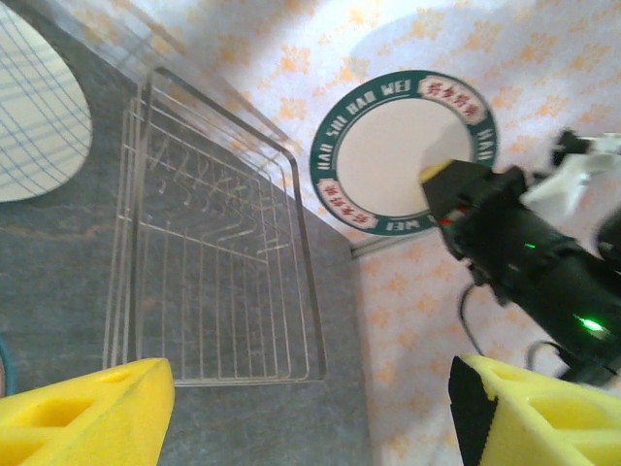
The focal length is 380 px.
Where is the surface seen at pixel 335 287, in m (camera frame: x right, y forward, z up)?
(0.069, 0.896, -0.126)

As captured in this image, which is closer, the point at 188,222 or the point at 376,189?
the point at 376,189

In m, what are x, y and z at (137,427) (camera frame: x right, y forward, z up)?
(-0.035, 0.078, -0.040)

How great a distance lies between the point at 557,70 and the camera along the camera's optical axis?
619mm

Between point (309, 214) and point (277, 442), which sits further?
point (309, 214)

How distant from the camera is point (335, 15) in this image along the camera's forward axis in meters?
0.53

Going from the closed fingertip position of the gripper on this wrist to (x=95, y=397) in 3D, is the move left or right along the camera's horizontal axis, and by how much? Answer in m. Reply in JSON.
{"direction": "left", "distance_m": 0.041}

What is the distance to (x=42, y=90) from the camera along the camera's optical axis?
1.452 ft

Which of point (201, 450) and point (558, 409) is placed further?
point (201, 450)

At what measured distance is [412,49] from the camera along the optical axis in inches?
22.89

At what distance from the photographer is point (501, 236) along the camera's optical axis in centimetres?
26.7

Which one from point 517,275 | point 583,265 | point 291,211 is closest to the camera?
point 583,265

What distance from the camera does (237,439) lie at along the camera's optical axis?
529 millimetres

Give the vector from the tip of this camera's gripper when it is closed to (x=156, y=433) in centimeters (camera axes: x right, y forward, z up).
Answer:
(-3.5, -0.7, -1.1)

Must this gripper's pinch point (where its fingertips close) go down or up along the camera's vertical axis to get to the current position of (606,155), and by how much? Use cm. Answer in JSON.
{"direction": "up", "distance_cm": 9.1}

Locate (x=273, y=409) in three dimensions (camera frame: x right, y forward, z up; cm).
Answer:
(-5.2, 60.5, -27.9)

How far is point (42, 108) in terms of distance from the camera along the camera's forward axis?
43.5cm

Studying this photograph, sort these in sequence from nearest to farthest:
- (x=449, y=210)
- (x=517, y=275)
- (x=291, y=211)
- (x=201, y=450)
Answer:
(x=517, y=275)
(x=449, y=210)
(x=201, y=450)
(x=291, y=211)

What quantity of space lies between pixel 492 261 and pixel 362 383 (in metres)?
0.66

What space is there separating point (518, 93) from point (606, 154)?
1.483 feet

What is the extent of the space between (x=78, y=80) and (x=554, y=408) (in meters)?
0.62

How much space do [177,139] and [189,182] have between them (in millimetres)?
73

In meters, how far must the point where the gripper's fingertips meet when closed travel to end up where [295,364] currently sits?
0.62

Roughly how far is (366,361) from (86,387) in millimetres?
940

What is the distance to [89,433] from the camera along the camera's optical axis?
0.06 meters

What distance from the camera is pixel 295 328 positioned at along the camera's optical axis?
2.364ft

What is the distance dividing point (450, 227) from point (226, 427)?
1.383 feet
